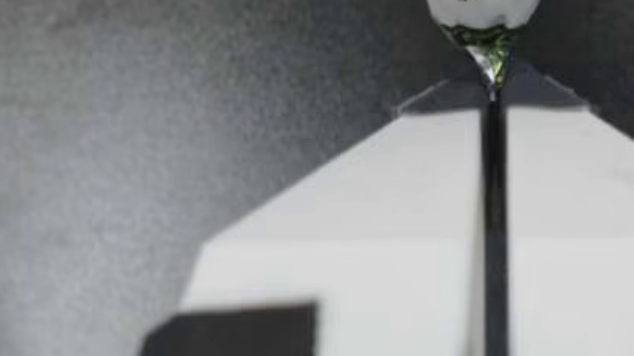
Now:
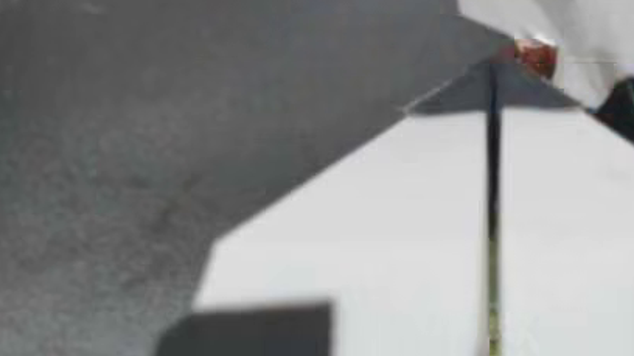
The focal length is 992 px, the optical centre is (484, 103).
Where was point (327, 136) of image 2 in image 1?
out of view
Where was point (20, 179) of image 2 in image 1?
out of view
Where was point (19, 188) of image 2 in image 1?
out of view
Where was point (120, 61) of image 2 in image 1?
out of view
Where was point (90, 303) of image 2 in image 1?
[18, 47]
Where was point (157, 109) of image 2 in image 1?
out of view
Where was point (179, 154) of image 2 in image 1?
out of view
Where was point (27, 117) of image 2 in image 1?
out of view
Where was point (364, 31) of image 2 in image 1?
out of view
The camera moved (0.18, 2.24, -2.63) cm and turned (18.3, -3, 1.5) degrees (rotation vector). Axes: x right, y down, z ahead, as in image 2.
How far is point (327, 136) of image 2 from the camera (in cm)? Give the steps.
Same point in image 1: out of view, so can't triangulate
Depth ~ 44.6 cm
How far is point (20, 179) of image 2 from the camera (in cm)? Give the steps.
Same point in image 1: out of view, so can't triangulate
Depth ~ 44.8 cm
